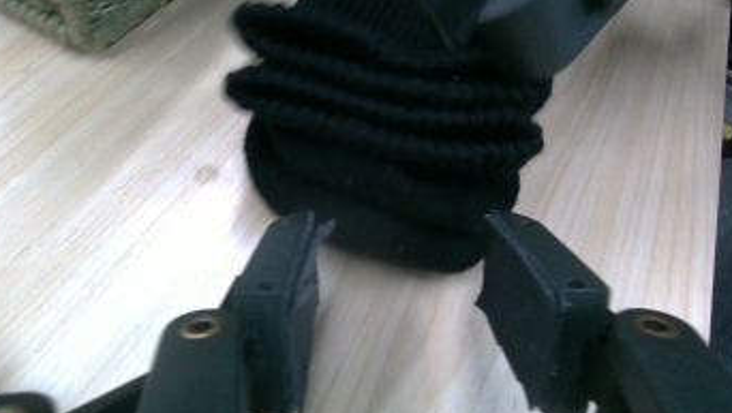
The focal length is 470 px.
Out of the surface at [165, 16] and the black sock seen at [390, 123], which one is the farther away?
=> The surface at [165, 16].
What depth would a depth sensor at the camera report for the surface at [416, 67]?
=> 3.9 in.
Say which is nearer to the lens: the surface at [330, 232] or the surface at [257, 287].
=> The surface at [257, 287].
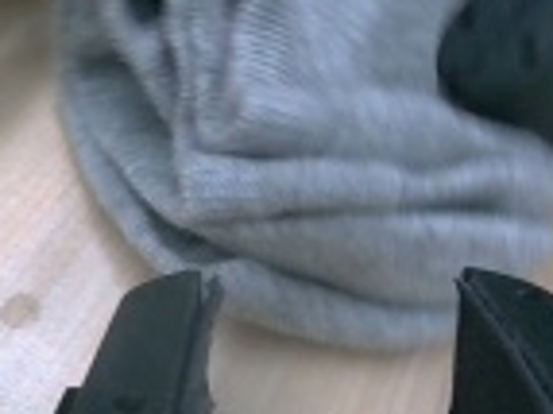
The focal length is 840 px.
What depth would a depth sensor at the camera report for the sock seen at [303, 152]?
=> 5.0 in.
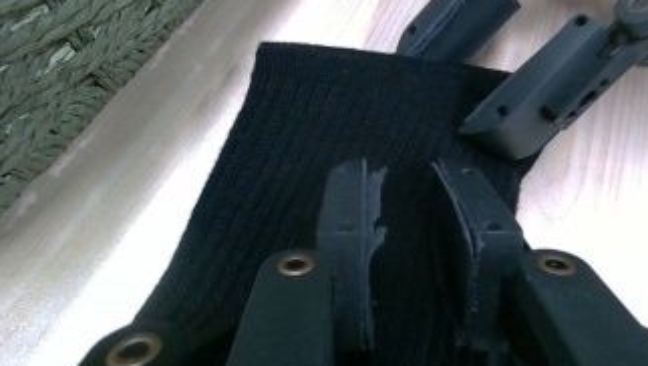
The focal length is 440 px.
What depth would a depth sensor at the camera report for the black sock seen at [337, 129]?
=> 4.0 in.
